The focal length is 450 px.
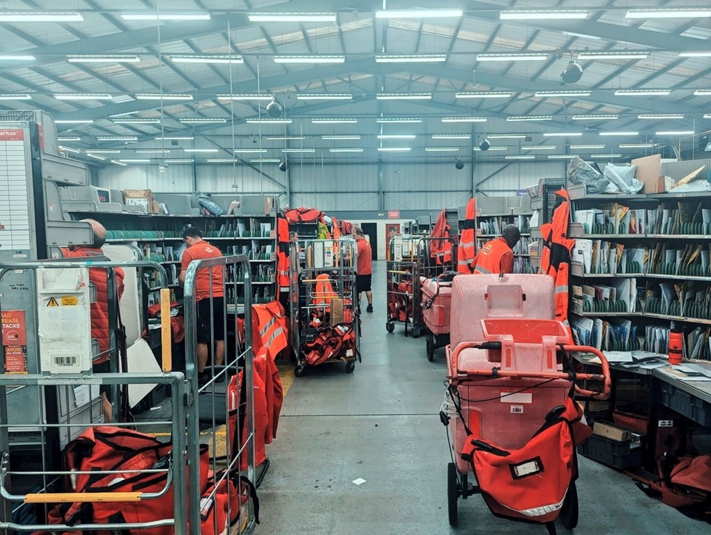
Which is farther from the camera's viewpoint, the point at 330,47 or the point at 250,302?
the point at 330,47

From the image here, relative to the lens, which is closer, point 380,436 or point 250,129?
point 380,436

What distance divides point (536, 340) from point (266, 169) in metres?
20.8

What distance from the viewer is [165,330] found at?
180 cm

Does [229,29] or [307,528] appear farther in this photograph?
[229,29]

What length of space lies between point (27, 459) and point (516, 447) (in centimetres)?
276

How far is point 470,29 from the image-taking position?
38.1 feet

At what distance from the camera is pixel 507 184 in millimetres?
21781

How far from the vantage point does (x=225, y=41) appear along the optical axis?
38.0 ft

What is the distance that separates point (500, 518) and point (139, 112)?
18020 mm

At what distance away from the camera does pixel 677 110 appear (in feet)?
46.8

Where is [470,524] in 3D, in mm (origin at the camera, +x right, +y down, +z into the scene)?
(690, 1548, 2695)

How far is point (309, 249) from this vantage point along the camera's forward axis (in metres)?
6.11

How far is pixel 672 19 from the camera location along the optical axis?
9297mm

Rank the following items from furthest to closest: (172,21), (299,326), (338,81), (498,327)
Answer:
(338,81)
(172,21)
(299,326)
(498,327)

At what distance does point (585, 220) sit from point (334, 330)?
10.2 ft

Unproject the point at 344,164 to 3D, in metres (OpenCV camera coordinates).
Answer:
(-0.53, -5.07, 22.00)

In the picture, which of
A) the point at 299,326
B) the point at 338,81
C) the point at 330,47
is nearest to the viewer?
the point at 299,326

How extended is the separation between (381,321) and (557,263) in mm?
5630

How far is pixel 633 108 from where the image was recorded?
48.4 feet

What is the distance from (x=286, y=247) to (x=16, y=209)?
427 cm

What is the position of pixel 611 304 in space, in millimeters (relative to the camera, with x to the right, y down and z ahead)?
(2222, 319, 3885)

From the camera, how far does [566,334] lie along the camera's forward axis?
2.47 meters
